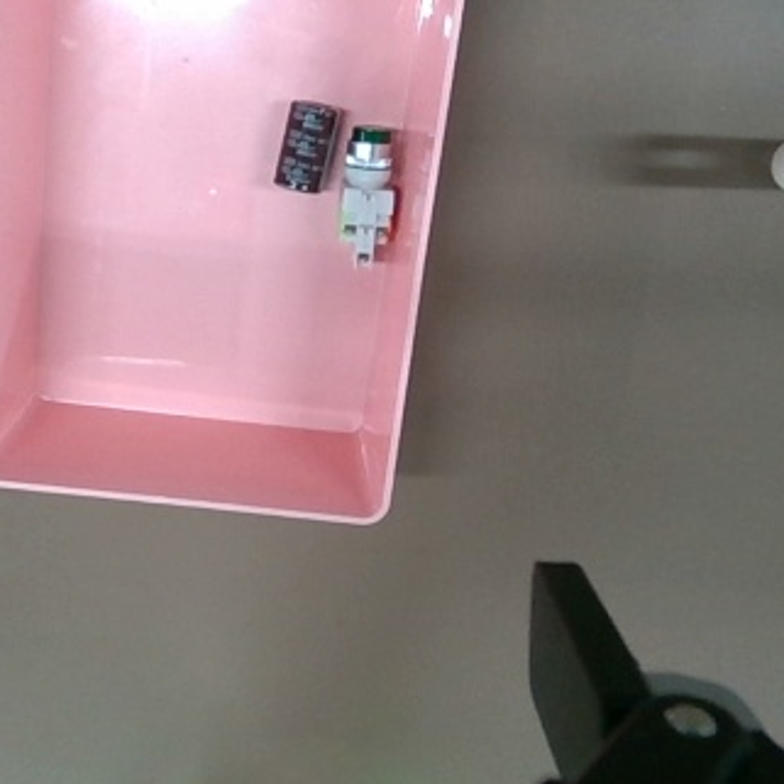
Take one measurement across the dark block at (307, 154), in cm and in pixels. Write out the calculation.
True span: about 5.5 cm
Opposite edges: (299, 192), (318, 104)
Span in pixels = sqrt((318 - 299)^2 + (192 - 104)^2) = 90 px
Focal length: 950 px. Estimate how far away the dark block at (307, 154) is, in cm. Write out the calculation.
Depth = focal length * true span / span in pixels = 950 * 5.5 / 90 = 58.1 cm
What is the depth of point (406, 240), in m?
0.55
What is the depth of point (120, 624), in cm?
66.4
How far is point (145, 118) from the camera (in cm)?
58.7
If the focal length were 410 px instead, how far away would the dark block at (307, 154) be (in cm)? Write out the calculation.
Depth = focal length * true span / span in pixels = 410 * 5.5 / 90 = 25.1 cm
